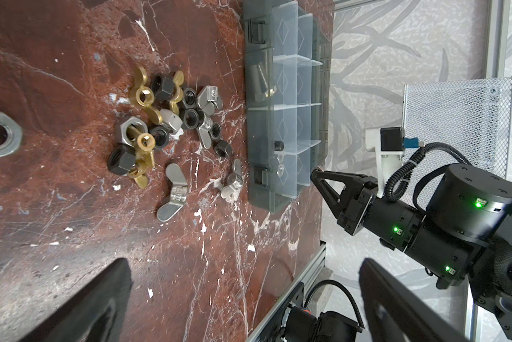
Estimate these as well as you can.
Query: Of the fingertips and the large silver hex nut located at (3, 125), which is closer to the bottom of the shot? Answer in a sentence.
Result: The fingertips are nearer the bottom of the shot than the large silver hex nut located at (3, 125).
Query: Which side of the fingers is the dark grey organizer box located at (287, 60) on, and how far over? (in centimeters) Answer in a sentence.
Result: The horizontal offset in the image from the tool tip to the dark grey organizer box located at (287, 60) is 6.5cm right.
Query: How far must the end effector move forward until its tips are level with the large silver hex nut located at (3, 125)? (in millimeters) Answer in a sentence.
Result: Projected onto the approach axis, the distance from the fingertips to the large silver hex nut located at (3, 125) comes to 62mm.
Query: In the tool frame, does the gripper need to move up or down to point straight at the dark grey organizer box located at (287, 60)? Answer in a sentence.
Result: In the end effector's frame, the vertical direction toward the dark grey organizer box located at (287, 60) is up.
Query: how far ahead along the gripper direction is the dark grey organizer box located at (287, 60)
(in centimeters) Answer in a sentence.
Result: The dark grey organizer box located at (287, 60) lies ahead of the gripper tips, along the gripper axis, by 31.0cm.
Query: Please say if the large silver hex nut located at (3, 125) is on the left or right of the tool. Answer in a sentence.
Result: To reach the large silver hex nut located at (3, 125), the hand has to go left.
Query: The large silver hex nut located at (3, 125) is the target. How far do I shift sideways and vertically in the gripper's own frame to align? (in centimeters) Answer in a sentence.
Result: To center the large silver hex nut located at (3, 125) on the tool axis, the gripper moves 14.5cm left and 3.6cm up.
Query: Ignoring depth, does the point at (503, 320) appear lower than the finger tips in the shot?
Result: Yes.
